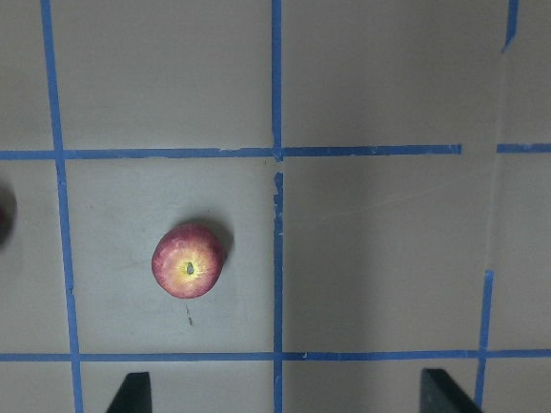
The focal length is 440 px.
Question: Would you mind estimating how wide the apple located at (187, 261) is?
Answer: 7.4 cm

